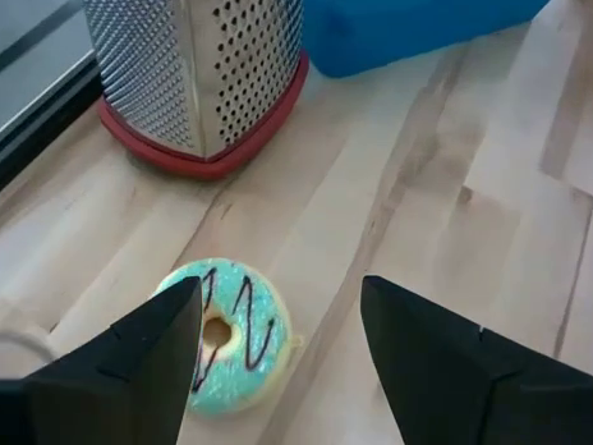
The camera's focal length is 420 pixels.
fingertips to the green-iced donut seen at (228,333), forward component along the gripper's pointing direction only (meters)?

0.090 meters

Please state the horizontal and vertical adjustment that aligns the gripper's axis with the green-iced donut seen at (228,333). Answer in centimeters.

2.1 centimeters to the left / 7.7 centimeters down

